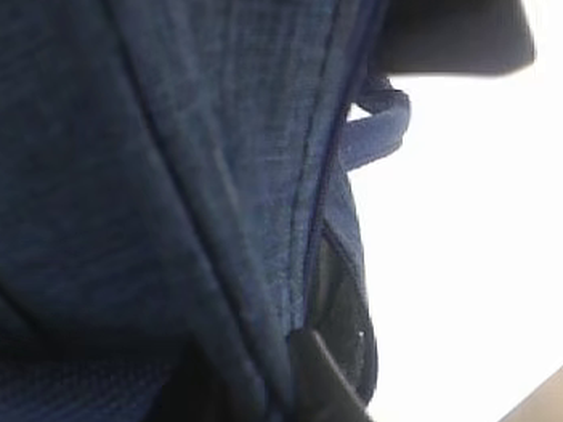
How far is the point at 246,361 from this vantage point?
89 mm

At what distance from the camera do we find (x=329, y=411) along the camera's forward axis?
0.092m

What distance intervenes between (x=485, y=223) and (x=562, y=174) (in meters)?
0.044

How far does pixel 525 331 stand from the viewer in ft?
1.150

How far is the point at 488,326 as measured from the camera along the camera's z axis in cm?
34.3

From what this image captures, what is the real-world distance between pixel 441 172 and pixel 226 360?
249 mm

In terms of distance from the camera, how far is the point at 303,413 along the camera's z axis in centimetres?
9.1

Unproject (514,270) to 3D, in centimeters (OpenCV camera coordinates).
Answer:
(9.9, 2.5, 34.5)

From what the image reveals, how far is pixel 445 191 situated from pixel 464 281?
39mm

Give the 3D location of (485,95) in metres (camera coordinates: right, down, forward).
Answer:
(0.084, -0.048, 0.331)

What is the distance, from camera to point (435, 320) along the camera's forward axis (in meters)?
0.332

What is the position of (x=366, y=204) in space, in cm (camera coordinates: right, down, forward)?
(3.4, -0.3, 31.5)

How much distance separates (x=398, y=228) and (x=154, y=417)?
23.7cm

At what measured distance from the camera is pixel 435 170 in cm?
32.5

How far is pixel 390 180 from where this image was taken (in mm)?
317

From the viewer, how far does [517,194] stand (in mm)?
341
